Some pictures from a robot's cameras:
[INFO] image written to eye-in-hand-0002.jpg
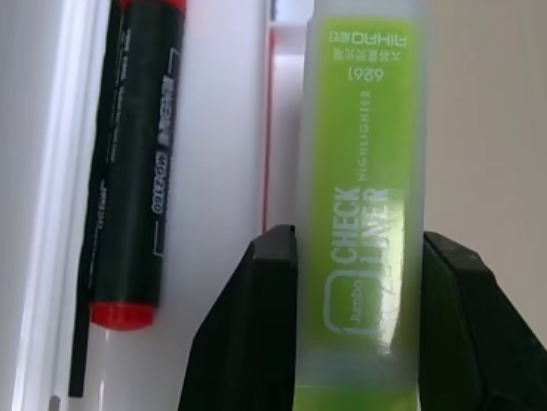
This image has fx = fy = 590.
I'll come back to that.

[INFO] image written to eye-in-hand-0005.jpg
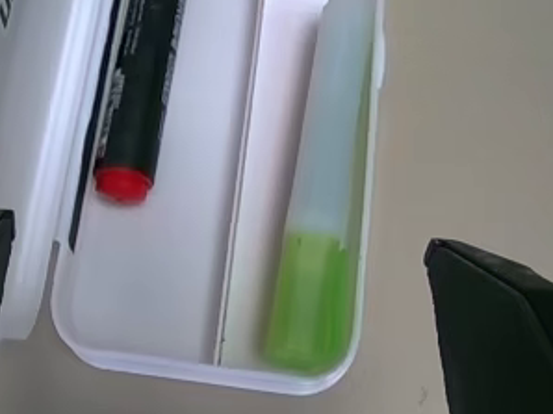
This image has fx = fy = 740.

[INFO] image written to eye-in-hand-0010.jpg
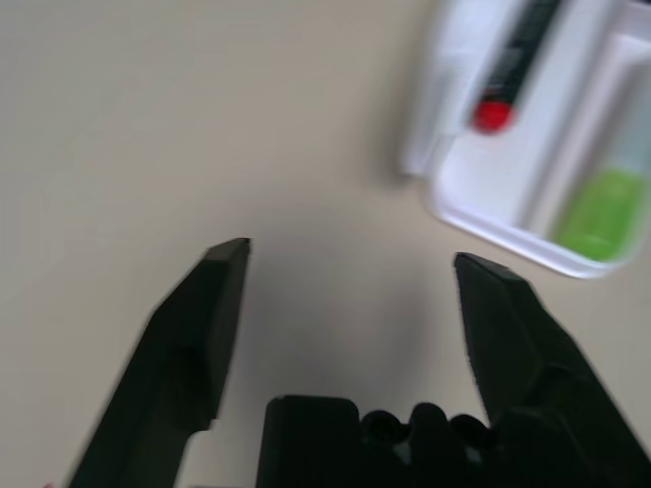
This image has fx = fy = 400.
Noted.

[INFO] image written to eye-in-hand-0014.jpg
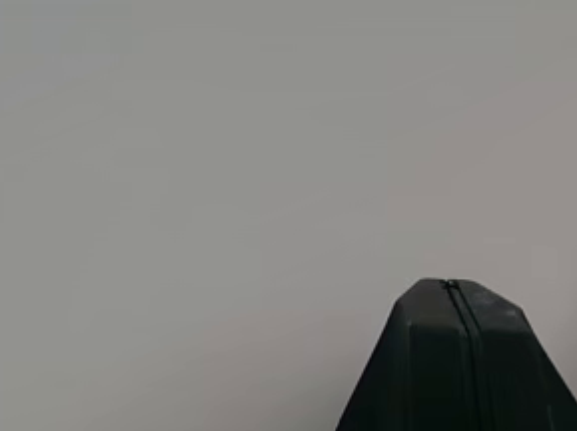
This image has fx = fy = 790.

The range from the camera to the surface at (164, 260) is 9 in.
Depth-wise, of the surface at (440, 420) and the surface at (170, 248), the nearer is the surface at (440, 420).
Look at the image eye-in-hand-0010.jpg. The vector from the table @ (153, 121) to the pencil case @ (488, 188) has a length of 7 in.
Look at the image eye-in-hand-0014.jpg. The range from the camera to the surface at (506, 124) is 9 in.
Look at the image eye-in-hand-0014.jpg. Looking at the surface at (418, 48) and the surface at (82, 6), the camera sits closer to the surface at (418, 48).
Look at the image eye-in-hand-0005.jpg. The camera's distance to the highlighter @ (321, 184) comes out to 8 in.
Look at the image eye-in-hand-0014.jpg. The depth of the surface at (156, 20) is 11 in.
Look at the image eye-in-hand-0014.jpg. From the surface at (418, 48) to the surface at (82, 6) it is 5 in.
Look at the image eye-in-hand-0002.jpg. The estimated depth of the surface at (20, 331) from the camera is 6 in.
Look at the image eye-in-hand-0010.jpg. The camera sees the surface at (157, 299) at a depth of 7 in.
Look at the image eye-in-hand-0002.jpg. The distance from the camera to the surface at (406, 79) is 4 in.
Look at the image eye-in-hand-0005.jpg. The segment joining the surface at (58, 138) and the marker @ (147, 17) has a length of 2 in.
